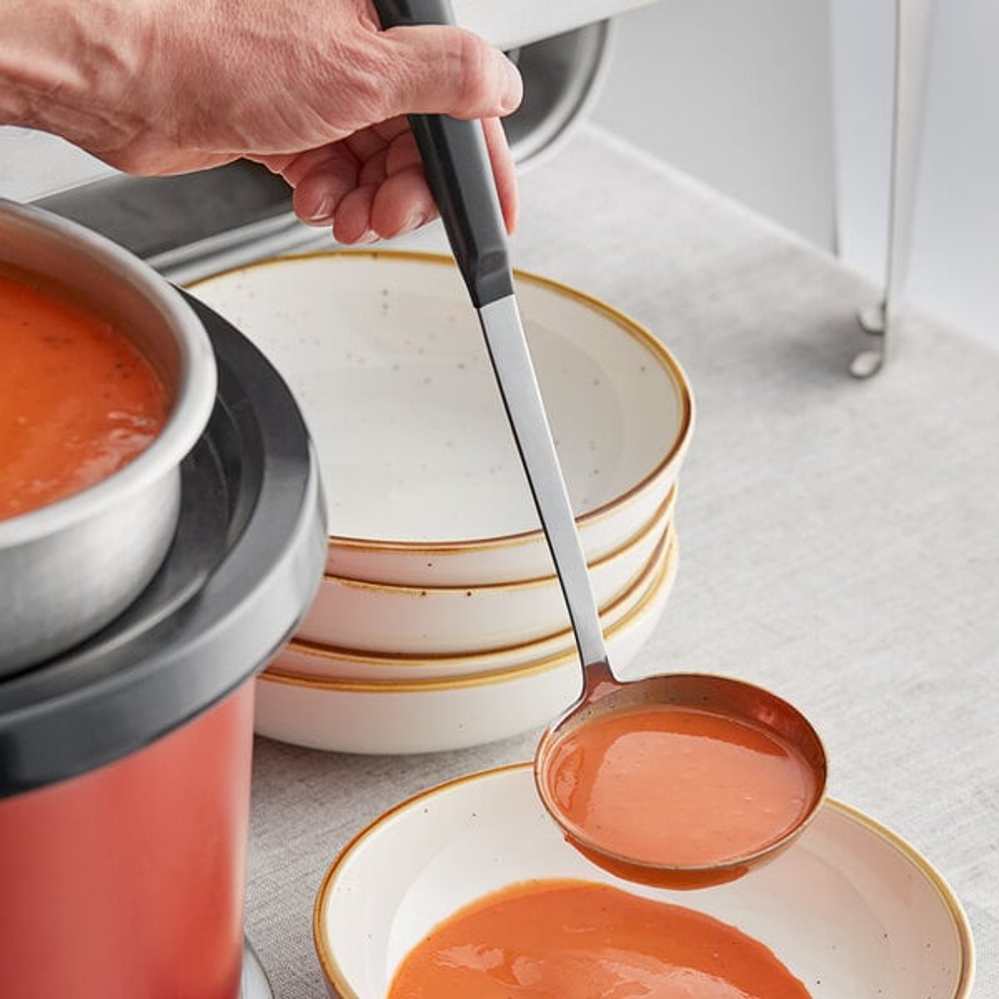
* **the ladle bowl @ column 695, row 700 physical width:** 8 cm
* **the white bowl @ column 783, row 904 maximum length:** 17 cm
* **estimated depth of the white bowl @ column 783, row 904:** 82 cm
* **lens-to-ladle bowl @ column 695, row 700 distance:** 82 cm
